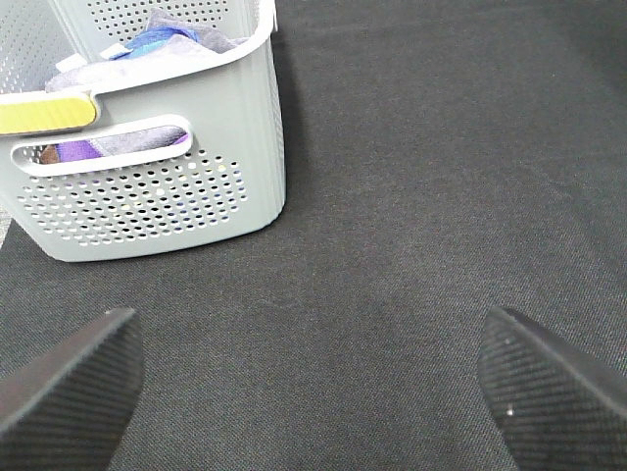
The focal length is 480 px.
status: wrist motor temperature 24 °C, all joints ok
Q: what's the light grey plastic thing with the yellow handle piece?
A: it's a basket with some cloths in it.
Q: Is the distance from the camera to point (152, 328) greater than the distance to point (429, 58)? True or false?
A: false
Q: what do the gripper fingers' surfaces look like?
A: they're dark and covered in fine ridges.
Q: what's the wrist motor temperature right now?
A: 24 °c
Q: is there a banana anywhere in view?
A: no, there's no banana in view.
